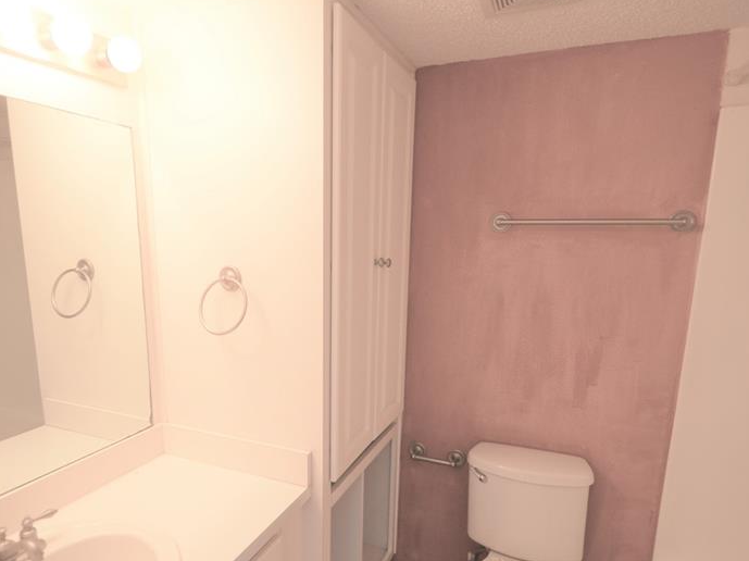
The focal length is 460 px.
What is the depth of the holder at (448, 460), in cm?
198.2
